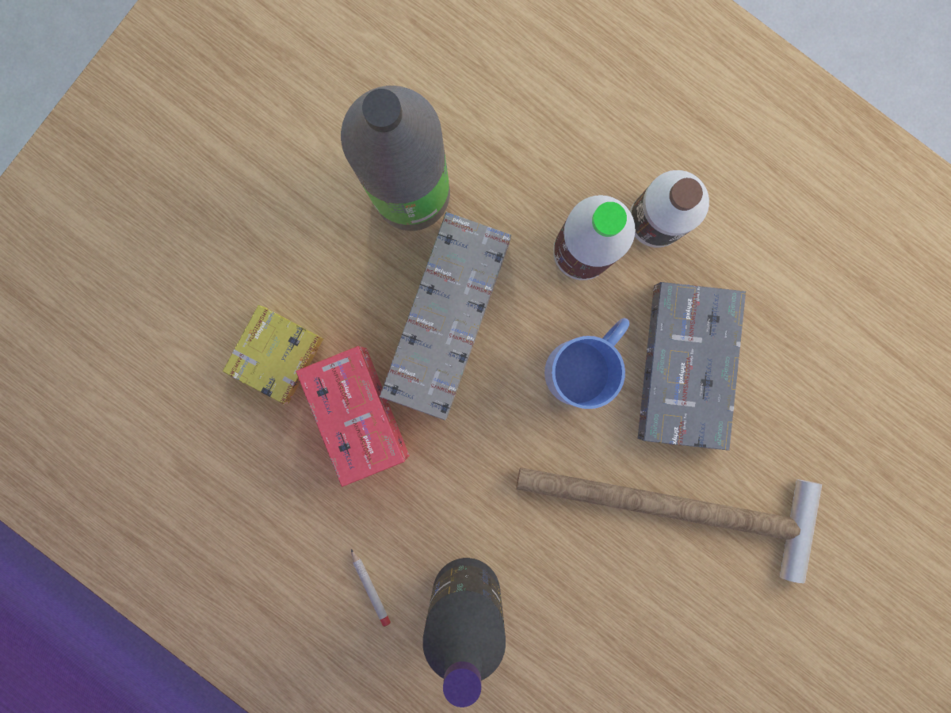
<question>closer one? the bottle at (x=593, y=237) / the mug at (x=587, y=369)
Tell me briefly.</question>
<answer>The bottle, I think.</answer>
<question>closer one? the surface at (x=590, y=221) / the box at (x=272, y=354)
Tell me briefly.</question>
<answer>The surface at (x=590, y=221), I think.</answer>
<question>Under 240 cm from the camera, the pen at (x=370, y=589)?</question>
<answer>Yes</answer>
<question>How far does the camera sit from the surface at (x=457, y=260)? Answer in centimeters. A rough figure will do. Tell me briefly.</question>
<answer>Maybe 91 cm.</answer>
